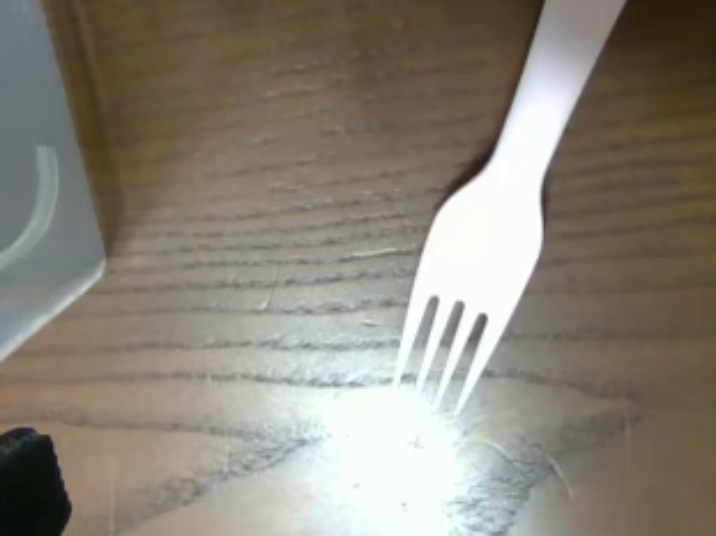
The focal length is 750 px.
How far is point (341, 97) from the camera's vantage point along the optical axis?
17.1 centimetres

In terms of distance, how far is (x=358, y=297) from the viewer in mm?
185

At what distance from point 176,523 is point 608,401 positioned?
122mm

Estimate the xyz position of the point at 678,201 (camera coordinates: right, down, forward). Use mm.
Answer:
(73, -15, 165)

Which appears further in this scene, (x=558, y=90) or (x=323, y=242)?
(x=323, y=242)

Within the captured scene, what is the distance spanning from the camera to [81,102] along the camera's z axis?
0.597 feet

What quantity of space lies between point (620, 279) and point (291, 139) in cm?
8.4

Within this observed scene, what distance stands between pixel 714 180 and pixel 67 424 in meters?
0.177

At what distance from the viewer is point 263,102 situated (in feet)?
0.572

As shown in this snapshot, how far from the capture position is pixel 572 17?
0.495ft

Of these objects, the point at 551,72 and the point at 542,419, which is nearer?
the point at 551,72

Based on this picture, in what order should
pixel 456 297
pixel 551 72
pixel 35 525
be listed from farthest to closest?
1. pixel 456 297
2. pixel 551 72
3. pixel 35 525

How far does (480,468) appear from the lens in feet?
0.633

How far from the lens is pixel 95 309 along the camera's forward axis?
19.8cm

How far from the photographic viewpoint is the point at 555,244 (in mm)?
172

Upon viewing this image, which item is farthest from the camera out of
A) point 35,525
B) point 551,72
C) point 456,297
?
point 456,297

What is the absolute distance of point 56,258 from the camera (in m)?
0.189

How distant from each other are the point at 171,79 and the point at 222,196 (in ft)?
0.098

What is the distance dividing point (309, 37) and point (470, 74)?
0.038 metres

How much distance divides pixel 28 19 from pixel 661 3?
5.69 inches

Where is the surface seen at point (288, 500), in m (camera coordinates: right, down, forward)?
(-0.018, 0.062, 0.205)

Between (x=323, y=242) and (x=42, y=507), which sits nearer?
(x=42, y=507)

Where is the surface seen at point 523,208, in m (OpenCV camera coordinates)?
(0.038, -0.014, 0.166)
